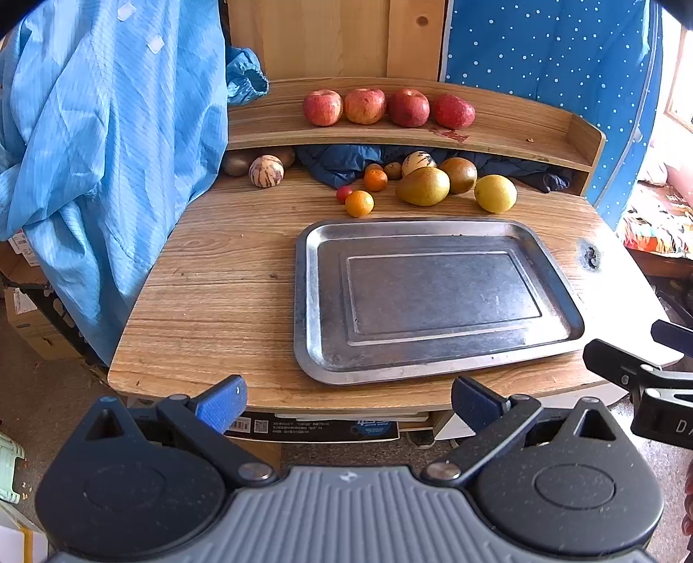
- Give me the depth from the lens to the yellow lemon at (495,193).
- 15.3 inches
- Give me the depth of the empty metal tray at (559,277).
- 12.6 inches
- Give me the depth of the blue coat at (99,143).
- 8.7 inches
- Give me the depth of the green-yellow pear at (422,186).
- 15.4 inches
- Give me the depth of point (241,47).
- 15.5 inches
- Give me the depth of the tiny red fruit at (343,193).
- 16.2 inches
